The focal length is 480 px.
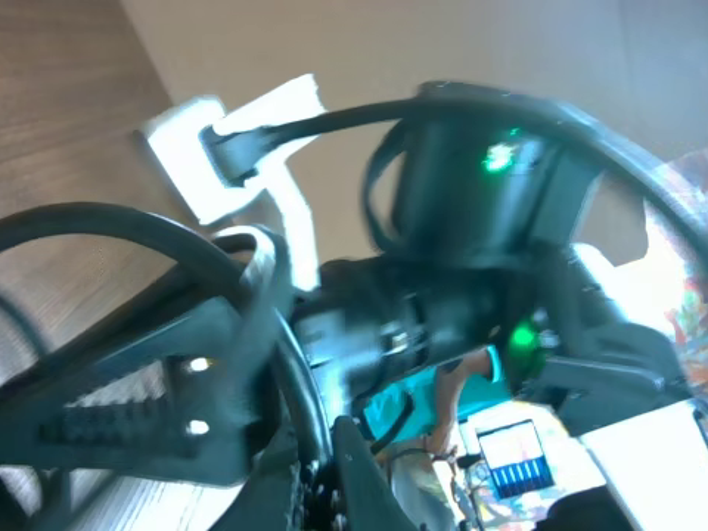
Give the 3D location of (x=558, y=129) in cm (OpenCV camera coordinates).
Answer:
(6.9, -4.6, 16.6)

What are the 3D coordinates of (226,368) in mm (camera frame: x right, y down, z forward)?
(-41, 33, 152)

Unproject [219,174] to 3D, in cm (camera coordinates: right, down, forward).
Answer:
(-4.4, -3.0, 15.4)

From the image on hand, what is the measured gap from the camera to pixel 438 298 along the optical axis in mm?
204

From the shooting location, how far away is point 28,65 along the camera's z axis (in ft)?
1.52

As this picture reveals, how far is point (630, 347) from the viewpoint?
0.20 m

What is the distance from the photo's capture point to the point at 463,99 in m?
0.17

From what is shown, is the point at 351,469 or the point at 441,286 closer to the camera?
the point at 351,469

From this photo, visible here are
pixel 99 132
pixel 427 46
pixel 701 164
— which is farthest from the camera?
pixel 701 164

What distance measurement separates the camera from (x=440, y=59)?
71.3 centimetres

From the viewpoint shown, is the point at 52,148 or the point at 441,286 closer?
the point at 441,286

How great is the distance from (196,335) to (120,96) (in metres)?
0.58

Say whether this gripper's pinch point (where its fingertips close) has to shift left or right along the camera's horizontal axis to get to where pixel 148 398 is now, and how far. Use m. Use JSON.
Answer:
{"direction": "left", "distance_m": 0.061}

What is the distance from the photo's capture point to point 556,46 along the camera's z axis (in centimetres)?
70.0

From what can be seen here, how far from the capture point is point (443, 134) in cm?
17.3

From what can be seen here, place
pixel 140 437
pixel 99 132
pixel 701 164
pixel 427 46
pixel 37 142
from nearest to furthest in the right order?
1. pixel 140 437
2. pixel 37 142
3. pixel 99 132
4. pixel 427 46
5. pixel 701 164

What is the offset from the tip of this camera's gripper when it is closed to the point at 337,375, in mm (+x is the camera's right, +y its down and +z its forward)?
(1, 6, 81)

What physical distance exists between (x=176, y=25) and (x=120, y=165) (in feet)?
0.89

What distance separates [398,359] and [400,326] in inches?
0.52

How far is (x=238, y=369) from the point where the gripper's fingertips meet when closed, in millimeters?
65

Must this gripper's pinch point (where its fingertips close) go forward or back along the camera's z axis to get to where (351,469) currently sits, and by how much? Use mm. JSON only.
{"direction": "back", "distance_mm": 26}

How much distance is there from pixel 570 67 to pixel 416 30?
0.753ft

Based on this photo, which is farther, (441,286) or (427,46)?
(427,46)

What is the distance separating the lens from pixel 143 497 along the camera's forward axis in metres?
0.44

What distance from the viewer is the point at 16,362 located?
35.8 cm

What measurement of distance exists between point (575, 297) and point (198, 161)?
0.500 ft

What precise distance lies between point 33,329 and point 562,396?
1.300ft
